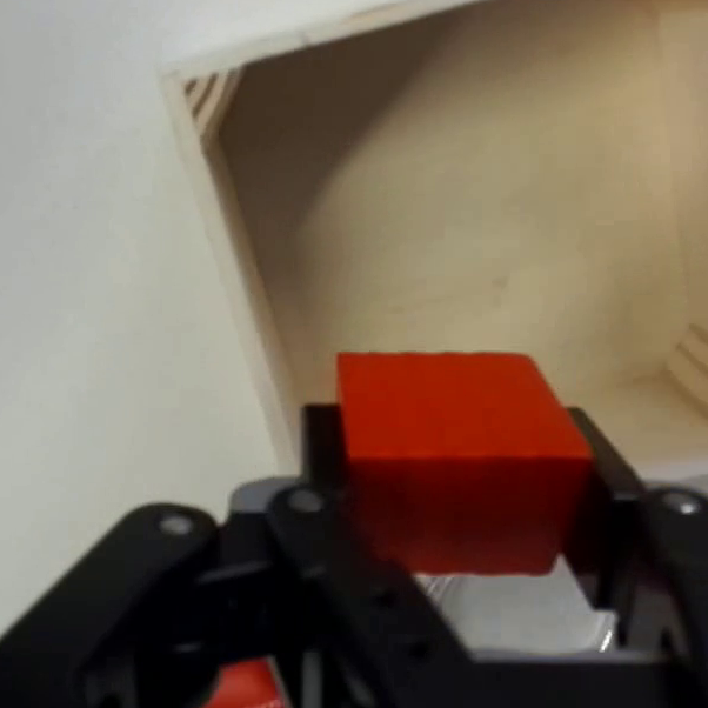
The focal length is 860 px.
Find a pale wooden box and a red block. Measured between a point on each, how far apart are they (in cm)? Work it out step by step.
Pale wooden box: pixel (496, 162), depth ≈ 24.7 cm
Red block: pixel (471, 462), depth ≈ 14.0 cm
Difference in the image plane ≈ 8.0 cm
Depth difference = 24.7 - 14.0 = 10.7 cm
Total distance = √(difference in the image plane² + depth difference²) = √(8.0² + 10.7²) = 13.4 cm
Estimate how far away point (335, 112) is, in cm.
24.1
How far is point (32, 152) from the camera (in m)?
0.246
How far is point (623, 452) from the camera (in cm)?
25.0
